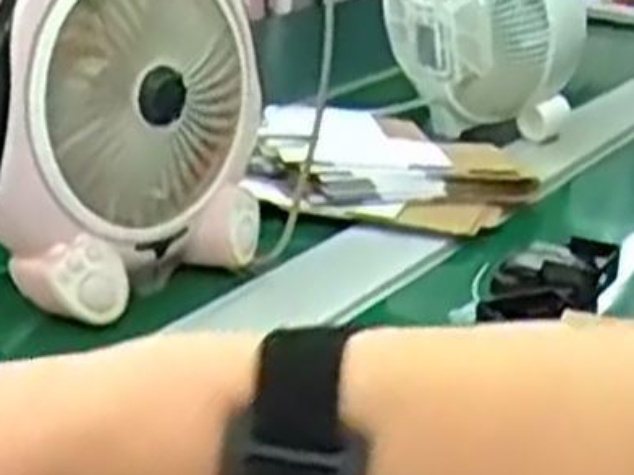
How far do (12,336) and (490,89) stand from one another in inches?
20.67

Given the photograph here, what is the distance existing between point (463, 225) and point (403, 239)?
3.81 inches

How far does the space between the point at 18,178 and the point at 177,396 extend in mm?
527

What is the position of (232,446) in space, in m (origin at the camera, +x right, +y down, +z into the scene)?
(-0.020, 0.049, 0.300)

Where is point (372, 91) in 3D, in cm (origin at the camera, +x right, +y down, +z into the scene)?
(6.6, -17.3, 150.0)

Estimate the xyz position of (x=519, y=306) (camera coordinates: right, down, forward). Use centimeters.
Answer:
(13.0, 4.4, 80.4)

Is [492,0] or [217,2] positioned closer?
[217,2]

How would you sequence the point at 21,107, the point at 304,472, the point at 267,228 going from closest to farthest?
the point at 304,472 < the point at 21,107 < the point at 267,228

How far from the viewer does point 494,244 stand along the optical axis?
102.4cm

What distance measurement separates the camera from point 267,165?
1.111 m

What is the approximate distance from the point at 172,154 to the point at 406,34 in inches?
19.26

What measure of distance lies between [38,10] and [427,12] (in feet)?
1.872

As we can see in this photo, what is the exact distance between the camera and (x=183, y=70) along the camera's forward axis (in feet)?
2.855

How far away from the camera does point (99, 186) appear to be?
837 millimetres

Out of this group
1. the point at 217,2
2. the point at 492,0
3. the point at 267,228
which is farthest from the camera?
the point at 492,0

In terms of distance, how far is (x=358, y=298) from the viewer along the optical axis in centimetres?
93.8

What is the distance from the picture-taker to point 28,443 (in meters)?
0.303

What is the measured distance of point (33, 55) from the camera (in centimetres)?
79.1

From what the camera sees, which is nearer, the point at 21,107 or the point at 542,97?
the point at 21,107

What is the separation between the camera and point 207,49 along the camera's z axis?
89.0 centimetres

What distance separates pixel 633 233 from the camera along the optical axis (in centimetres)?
213.5

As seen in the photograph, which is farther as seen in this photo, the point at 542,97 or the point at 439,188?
the point at 542,97

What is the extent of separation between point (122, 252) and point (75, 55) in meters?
0.134
